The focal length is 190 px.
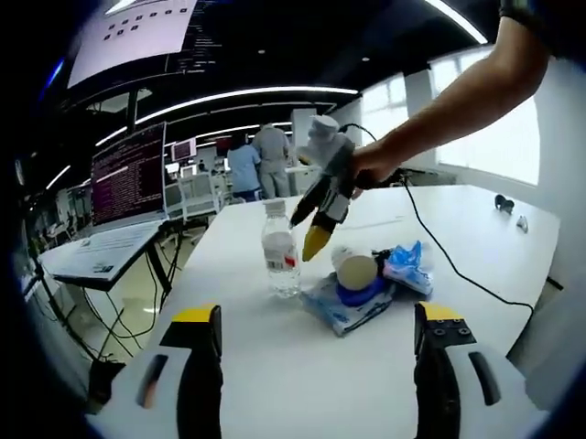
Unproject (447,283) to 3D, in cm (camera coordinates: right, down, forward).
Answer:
(28.2, 11.9, 32.3)

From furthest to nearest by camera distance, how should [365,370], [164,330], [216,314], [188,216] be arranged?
1. [188,216]
2. [164,330]
3. [365,370]
4. [216,314]

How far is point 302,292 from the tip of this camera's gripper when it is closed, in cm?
20.9

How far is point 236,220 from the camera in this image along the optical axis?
803 mm

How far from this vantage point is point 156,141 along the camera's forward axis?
324 mm

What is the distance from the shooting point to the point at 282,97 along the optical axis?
4.38 metres

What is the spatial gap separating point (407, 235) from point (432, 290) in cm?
26.8

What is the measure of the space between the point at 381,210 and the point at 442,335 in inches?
31.03

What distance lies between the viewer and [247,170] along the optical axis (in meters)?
2.50

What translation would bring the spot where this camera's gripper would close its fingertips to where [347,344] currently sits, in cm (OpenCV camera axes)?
(5.2, 11.7, 11.1)

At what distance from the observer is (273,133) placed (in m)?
2.52

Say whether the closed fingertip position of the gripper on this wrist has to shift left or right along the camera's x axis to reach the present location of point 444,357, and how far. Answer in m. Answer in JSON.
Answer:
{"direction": "right", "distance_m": 0.057}

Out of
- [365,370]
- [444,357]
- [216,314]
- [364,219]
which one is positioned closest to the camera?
[444,357]

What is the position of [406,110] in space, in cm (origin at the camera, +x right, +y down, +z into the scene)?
(172.1, -210.7, 277.1)

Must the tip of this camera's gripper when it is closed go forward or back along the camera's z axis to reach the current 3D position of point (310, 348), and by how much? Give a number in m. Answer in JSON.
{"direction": "forward", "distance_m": 0.108}

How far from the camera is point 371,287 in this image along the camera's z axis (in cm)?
33.3

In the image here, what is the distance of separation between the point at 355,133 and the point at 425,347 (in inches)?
204.91

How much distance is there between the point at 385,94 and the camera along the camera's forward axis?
317.4 centimetres

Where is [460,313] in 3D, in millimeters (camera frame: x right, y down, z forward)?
(258, 152, 240)

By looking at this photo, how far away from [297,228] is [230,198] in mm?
2341

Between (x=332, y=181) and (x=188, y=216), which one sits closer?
(x=332, y=181)

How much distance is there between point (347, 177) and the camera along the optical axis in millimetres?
268

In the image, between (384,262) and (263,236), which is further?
(384,262)

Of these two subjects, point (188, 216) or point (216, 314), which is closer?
point (216, 314)

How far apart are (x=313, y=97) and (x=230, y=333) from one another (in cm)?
575.0

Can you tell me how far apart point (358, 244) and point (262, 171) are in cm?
240.9

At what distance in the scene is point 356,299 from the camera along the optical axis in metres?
0.31
